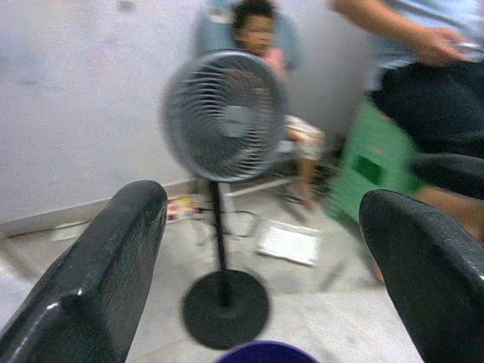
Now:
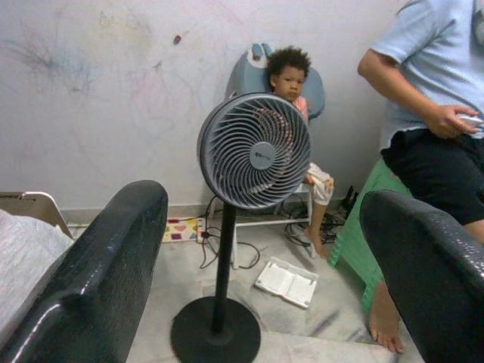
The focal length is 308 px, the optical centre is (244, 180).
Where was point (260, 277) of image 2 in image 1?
[262, 242]
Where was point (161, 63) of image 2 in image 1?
[113, 36]
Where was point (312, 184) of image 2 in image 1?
[297, 140]
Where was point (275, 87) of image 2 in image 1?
[241, 41]
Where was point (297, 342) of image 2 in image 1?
[308, 300]
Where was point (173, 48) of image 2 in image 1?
[123, 17]
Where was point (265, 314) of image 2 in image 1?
[273, 279]
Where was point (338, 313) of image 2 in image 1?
[343, 264]
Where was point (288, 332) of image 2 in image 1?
[298, 292]
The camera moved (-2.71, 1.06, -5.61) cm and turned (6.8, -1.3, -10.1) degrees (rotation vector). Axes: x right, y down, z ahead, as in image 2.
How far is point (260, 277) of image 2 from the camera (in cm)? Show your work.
Match in image 1: (262, 242)
Lens distortion: small
Without the rotation = (262, 242) rotated by (-6.8, 1.3, 10.1) degrees = (255, 284)
Shift in y = 284 - 277 = 7 px, too small to triangulate
Depth by eye ~ 124.7 cm
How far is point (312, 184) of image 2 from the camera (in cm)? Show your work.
Match in image 1: (297, 140)
Lens distortion: small
Without the rotation = (297, 140) rotated by (-6.8, 1.3, 10.1) degrees = (307, 187)
Shift in x = 307 - 312 = -5 px, too small to triangulate
Depth by eye ~ 126.4 cm
